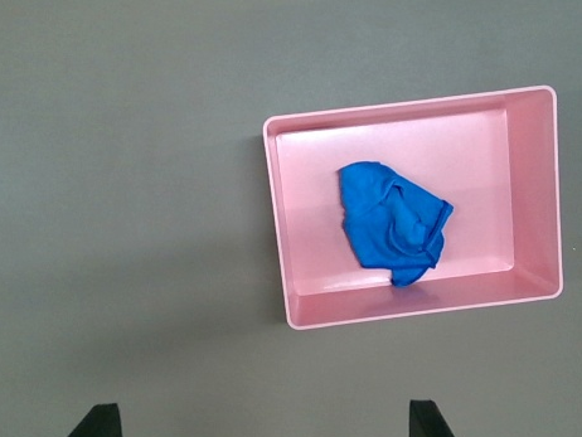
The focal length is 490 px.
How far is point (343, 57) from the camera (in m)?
0.60
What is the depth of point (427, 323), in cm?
65.5
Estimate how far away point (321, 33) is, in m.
0.59
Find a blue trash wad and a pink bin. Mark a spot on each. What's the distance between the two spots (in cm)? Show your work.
Blue trash wad: at (392, 221), depth ≈ 62.1 cm
Pink bin: at (485, 169), depth ≈ 62.9 cm
Gap across the image ≈ 14.0 cm
Depth gap = 62.9 - 62.1 = 0.8 cm
Total distance = √(gap across the image² + depth gap²) = √(14.0² + 0.8²) = 14.0 cm
